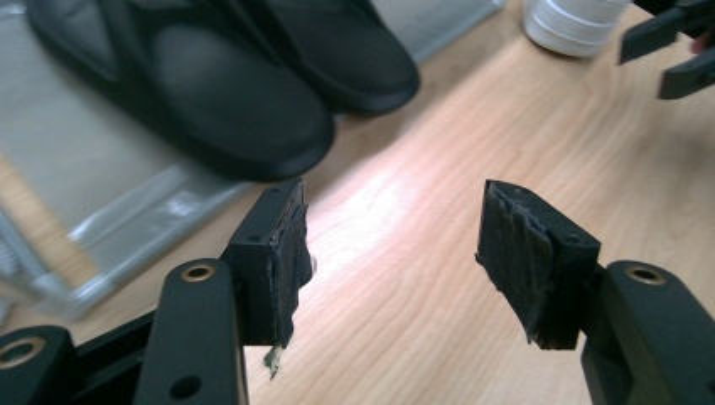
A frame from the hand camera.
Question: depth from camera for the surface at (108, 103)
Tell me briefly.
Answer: Roughly 25.3 cm.

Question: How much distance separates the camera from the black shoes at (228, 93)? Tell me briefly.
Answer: Looks like 23.4 cm.

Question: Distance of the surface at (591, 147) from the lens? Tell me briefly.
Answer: Approximately 32.1 cm.

